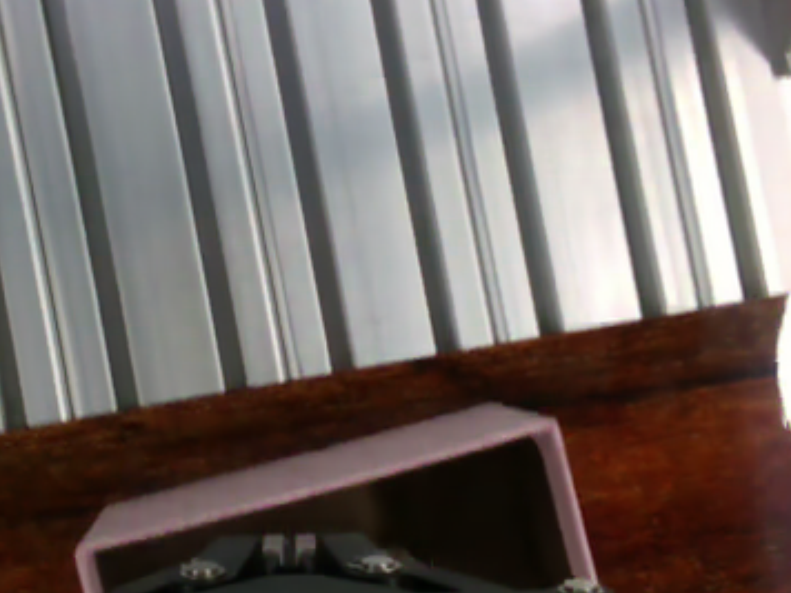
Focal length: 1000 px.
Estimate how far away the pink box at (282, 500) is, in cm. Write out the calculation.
Actual span ≈ 15.8 cm
Edge pixels: (113, 504), (575, 495)
Apparent span = sqrt((575 - 113)^2 + (504 - 495)^2) = 462 px
Distance from the camera = focal length * actual span / apparent span = 1000 * 15.8 / 462 = 34.2 cm
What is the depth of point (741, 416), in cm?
38.3
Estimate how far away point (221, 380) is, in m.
0.370
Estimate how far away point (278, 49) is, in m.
0.375
